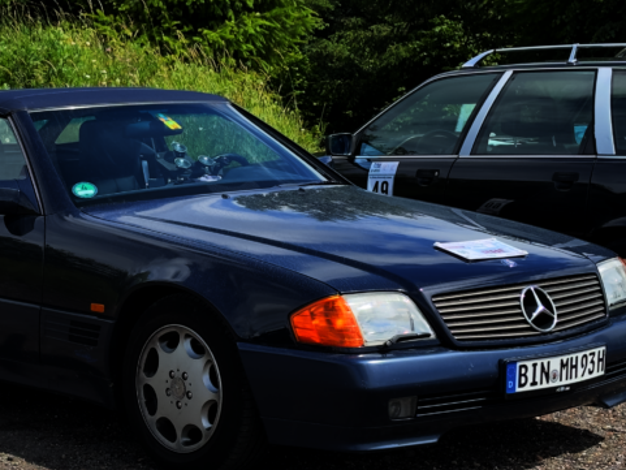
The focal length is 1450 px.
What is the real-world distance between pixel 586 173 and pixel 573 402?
7.49 feet

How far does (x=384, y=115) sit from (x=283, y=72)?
1532 cm

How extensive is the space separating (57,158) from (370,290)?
1.74 m

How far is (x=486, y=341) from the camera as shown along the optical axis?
17.2 ft

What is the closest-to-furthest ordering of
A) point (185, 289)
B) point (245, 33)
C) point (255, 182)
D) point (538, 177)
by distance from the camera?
point (185, 289)
point (255, 182)
point (538, 177)
point (245, 33)

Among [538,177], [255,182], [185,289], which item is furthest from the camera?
[538,177]

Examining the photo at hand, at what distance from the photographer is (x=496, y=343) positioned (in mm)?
5263

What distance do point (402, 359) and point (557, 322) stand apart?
771 millimetres

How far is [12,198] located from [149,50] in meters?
12.9

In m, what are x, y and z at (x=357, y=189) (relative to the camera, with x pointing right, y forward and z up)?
(0.20, 6.69, 0.21)

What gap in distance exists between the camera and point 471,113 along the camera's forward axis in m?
8.26

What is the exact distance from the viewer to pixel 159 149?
6.35 meters

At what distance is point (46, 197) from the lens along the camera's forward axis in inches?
235

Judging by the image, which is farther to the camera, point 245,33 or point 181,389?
point 245,33

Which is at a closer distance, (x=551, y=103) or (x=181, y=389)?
(x=181, y=389)

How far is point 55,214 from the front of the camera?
5.90 m

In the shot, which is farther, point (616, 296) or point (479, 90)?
point (479, 90)

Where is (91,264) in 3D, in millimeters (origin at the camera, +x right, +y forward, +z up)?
(-865, 5633, -117)

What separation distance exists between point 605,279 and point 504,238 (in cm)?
44

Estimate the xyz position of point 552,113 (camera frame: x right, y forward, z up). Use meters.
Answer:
(1.28, 7.91, 0.65)

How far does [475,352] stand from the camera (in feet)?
17.0

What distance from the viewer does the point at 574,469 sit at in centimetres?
561

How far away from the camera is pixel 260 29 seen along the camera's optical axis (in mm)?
23082
